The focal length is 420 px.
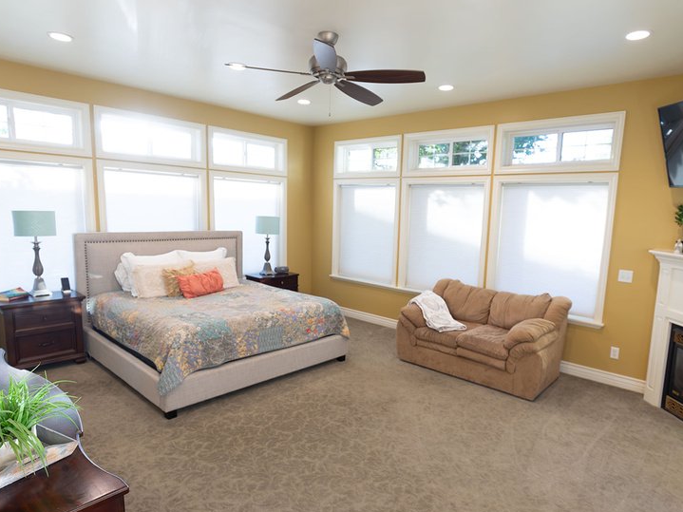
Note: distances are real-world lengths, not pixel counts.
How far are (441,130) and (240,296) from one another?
313 cm

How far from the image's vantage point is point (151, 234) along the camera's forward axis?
514cm

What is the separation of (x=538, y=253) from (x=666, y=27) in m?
2.34

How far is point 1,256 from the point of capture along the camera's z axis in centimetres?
430

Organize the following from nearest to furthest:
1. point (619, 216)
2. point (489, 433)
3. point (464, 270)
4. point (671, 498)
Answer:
1. point (671, 498)
2. point (489, 433)
3. point (619, 216)
4. point (464, 270)

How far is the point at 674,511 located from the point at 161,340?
361cm

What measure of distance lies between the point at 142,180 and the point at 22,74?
1405 millimetres

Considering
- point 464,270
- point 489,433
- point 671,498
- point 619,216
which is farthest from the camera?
point 464,270

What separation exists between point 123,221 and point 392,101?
11.3 feet

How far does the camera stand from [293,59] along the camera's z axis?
3.75m

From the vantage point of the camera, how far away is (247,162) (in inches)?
239

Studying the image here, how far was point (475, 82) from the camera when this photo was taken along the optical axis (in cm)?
412

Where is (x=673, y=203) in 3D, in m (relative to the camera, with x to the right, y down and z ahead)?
(3.00, -0.47, 3.64)

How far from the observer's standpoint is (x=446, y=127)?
5176 mm

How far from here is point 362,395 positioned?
3.77 meters

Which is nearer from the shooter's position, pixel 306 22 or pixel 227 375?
pixel 306 22

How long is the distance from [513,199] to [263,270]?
11.7 feet

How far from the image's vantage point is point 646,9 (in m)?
2.52

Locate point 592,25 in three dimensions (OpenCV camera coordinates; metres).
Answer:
(1.69, -1.54, 2.78)

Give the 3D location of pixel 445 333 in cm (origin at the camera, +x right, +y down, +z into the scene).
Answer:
(108, 80, 422)

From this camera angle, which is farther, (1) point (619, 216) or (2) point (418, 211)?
(2) point (418, 211)

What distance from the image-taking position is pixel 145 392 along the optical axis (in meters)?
3.50

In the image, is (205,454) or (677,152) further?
(677,152)
